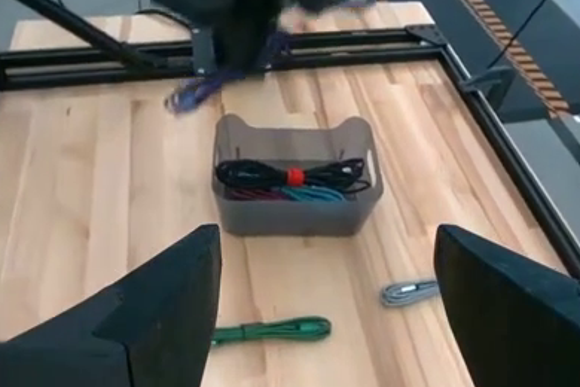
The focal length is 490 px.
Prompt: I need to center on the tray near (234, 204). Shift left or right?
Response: My answer: left.

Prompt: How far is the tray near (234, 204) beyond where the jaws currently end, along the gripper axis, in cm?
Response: 39.8 cm or so.

